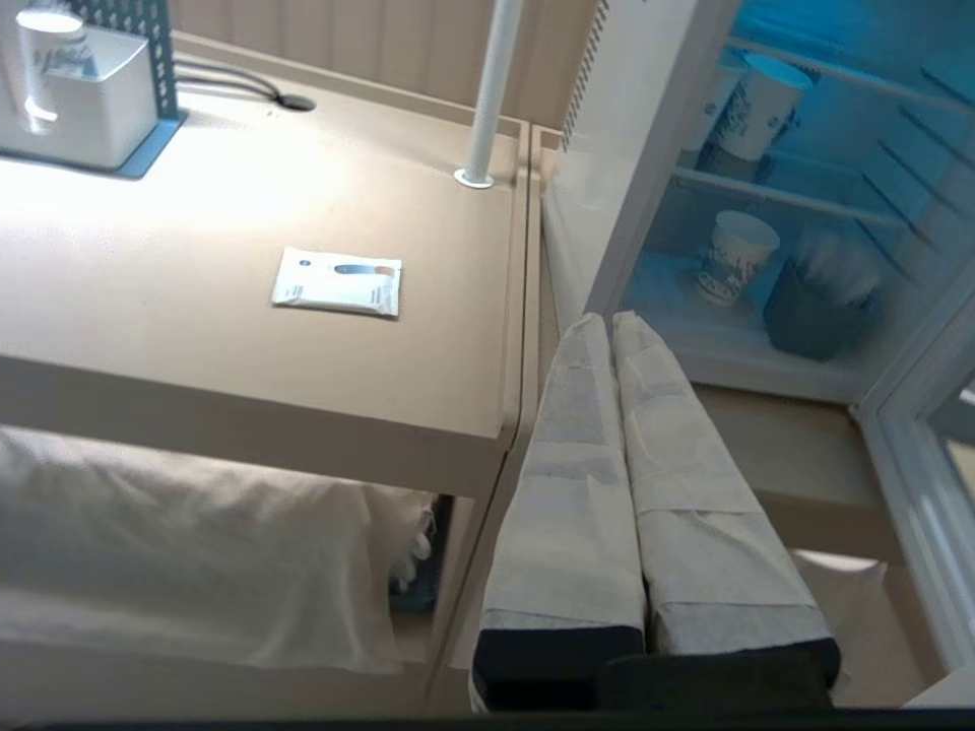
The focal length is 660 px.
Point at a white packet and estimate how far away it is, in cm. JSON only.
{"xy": [346, 282], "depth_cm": 70.1}
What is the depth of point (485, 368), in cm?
66.9
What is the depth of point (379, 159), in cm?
93.4
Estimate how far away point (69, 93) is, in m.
0.687
